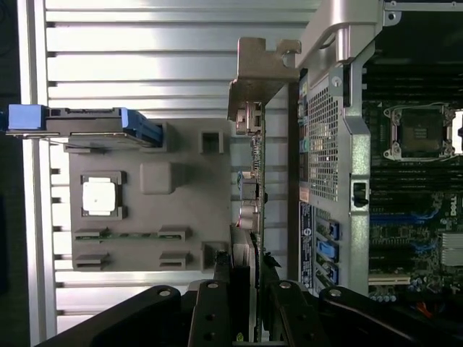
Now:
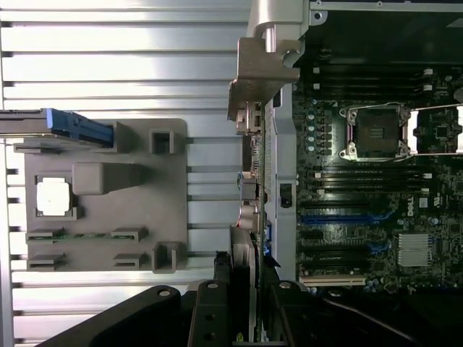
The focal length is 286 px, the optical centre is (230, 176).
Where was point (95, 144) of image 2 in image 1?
[149, 143]
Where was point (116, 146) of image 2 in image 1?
[165, 146]
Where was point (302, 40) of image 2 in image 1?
[373, 41]
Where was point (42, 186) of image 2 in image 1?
[88, 185]
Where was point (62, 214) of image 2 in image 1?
[107, 214]
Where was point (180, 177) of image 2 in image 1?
[224, 177]
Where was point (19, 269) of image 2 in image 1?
[63, 268]
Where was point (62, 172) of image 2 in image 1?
[107, 172]
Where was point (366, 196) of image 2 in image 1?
[410, 195]
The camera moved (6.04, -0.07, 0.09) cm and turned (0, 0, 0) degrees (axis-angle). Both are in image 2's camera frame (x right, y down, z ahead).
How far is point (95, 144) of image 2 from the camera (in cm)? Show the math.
Match in image 1: (149, 143)
Lens distortion: small
Without the rotation = (149, 143) rotated by (0, 0, 0) degrees = (149, 143)
Parallax in x = 149 - 95 = 54 px
Pixels from centre = 149 - 230 = -81 px
Depth = (focal length * move right - pixels from centre * move ahead) / parallax = (286 * 6.04 - (-81) * 0.09) / 54 = (1727.44 - (-7.29)) / 54 = 1734.73 / 54 = 32.1 cm
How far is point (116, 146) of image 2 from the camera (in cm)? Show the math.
Match in image 1: (165, 146)
Lens distortion: small
Without the rotation = (165, 146) rotated by (0, 0, 0) degrees = (165, 146)
Parallax in x = 165 - 116 = 49 px
Pixels from centre = 165 - 230 = -65 px
Depth = (focal length * move right - pixels from centre * move ahead) / parallax = (286 * 6.04 - (-65) * 0.09) / 49 = (1727.44 - (-5.85)) / 49 = 1733.29 / 49 = 35.4 cm
